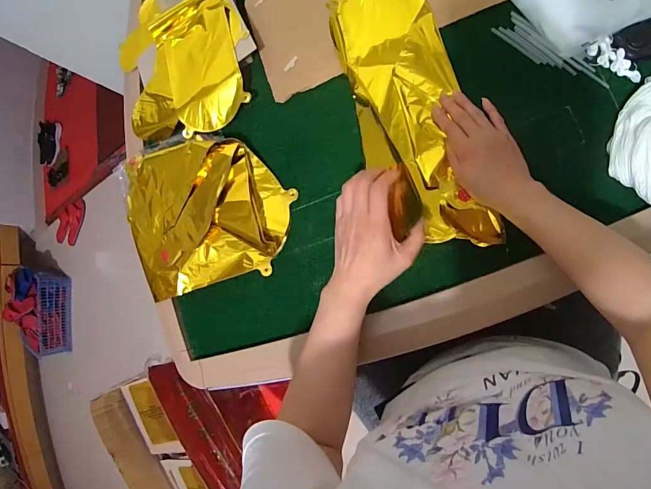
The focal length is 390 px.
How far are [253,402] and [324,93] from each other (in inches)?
25.85

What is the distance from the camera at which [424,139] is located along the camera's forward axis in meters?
0.452

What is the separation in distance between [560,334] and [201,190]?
2.233 meters

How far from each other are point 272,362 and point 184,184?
11.07 inches

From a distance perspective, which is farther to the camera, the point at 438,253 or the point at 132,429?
the point at 132,429

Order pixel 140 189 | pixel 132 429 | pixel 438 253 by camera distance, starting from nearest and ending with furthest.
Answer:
pixel 438 253
pixel 140 189
pixel 132 429

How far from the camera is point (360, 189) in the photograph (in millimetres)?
403

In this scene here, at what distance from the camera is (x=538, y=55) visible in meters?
0.401

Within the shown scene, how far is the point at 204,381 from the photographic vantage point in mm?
568

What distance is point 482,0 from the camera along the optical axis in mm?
422

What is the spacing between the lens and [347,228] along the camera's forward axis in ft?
1.358

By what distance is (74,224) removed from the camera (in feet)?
6.444

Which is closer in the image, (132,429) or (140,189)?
(140,189)

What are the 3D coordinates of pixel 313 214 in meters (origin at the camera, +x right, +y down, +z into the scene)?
(-0.016, -0.038, 0.502)

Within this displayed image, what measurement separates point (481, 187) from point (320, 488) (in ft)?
1.141

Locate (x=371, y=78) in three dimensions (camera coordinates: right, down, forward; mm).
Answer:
(55, -216, 476)

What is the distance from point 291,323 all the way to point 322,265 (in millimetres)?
94

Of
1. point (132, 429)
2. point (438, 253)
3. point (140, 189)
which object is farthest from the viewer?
point (132, 429)

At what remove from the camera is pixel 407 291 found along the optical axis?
46.3cm

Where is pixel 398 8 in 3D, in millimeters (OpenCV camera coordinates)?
(89, -323, 460)

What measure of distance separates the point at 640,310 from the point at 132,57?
877 mm

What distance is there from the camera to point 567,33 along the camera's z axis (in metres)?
0.379
